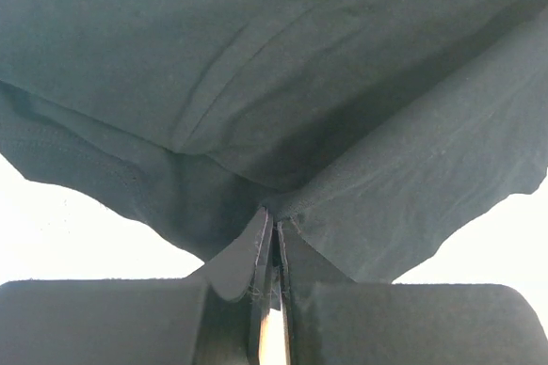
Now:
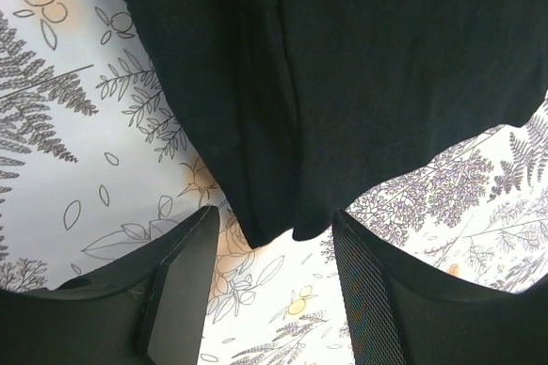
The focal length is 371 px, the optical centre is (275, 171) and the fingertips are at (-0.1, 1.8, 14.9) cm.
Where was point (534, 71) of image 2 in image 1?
[525, 165]
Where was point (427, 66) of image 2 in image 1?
[421, 207]
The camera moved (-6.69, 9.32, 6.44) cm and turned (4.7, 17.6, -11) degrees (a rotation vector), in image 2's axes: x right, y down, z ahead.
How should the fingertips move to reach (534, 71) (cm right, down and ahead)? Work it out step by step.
In image 1: (525, 165)
Lens distortion: small
Without the rotation = (525, 165) rotated by (-4.7, -17.6, 11) degrees = (380, 226)
Parallax in y = 226 - 71 = 155 px
Pixels from centre = 226 - 171 = 55 px
Depth = (focal length × move down - pixels from centre × move ahead) / parallax = (371 × 9.32 - 55 × 6.44) / 155 = (3457.72 - 354.2) / 155 = 3103.52 / 155 = 20.0 cm
Right of the camera ≈ 14.1 cm
Down from the camera ≈ -5.6 cm
Offset = (right, down, depth) - fingertips = (14.1, -5.6, 20.0) - (-0.1, 1.8, 14.9) = (14.2, -7.4, 5.1) cm
Is that point where the fingertips would close? no
